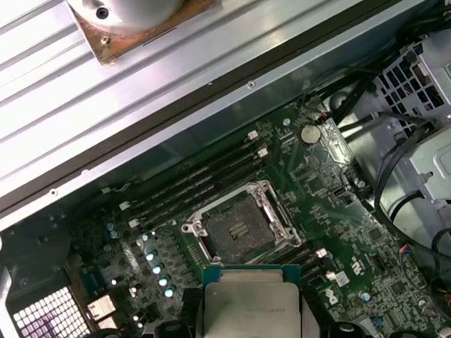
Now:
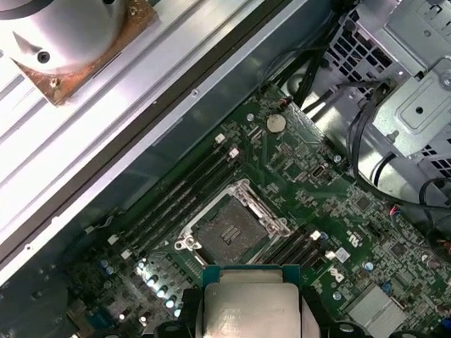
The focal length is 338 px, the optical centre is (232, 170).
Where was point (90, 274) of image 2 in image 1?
[93, 234]
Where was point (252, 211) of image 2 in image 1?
[265, 213]
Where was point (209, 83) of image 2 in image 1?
[267, 78]
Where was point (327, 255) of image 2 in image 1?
[328, 275]
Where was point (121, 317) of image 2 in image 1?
[113, 282]
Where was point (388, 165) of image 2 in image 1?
[409, 204]
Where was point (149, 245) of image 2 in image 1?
[157, 220]
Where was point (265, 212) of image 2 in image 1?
[278, 217]
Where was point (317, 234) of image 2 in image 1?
[323, 252]
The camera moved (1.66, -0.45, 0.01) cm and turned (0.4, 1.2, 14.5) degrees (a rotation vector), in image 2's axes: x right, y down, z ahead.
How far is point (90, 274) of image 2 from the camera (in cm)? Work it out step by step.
In image 1: (93, 234)
Lens distortion: small
With the camera's turn undone = (93, 234) rotated by (-0.4, -1.2, -14.5) degrees = (106, 271)
Shift in x = 106 - 90 = 16 px
Pixels from centre = 106 - 232 = -126 px
Depth = (focal length × move right - pixels from centre × move ahead) / shift = (338 × 1.66 - (-126) × 0.01) / 16 = (561.08 - (-1.26)) / 16 = 562.34 / 16 = 35.1 cm
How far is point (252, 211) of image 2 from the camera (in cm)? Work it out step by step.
In image 1: (265, 213)
Lens distortion: small
With the camera's turn undone = (265, 213) rotated by (-0.4, -1.2, -14.5) degrees = (268, 207)
Shift in x = 268 - 252 = 16 px
Pixels from centre = 268 - 232 = 36 px
Depth = (focal length × move right - pixels from centre × move ahead) / shift = (338 × 1.66 - 36 × 0.01) / 16 = (561.08 - 0.36) / 16 = 560.72 / 16 = 35.0 cm
